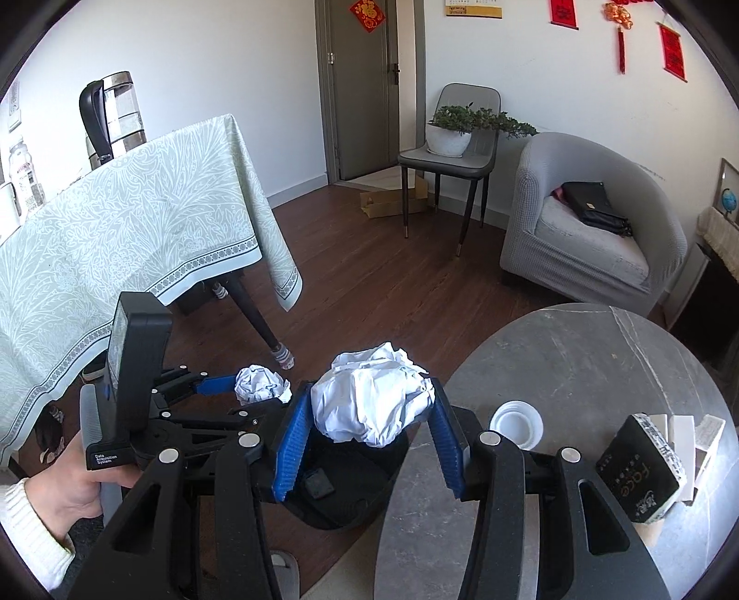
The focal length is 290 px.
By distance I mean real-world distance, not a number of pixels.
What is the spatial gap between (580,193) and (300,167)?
1.863m

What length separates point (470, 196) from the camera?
1106mm

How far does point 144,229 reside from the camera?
338 mm

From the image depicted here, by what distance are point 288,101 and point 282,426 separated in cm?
216.7

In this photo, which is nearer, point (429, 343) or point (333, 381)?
point (333, 381)

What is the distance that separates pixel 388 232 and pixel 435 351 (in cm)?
81.8

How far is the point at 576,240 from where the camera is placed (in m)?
0.750

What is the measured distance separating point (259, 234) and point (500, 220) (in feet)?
4.703

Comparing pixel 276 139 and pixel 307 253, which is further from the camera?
pixel 276 139

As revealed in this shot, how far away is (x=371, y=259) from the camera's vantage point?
129.6cm

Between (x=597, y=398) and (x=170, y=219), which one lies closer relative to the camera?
(x=597, y=398)

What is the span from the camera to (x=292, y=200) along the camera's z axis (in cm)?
197.8

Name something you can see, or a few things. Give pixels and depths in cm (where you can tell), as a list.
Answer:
- black box (639,470)
- cloth-covered table (115,240)
- white lid (515,423): 17.6 cm
- bin (342,494): 56.4 cm
- round grey table (600,369): 20.3 cm

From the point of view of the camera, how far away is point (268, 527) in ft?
1.646

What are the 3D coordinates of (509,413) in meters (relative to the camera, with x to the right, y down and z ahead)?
(0.102, 0.075, 0.178)

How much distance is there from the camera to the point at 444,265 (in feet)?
4.073

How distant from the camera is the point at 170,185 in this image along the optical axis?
13.43 inches

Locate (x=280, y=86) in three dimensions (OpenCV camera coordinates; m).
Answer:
(-0.603, -1.536, 1.414)
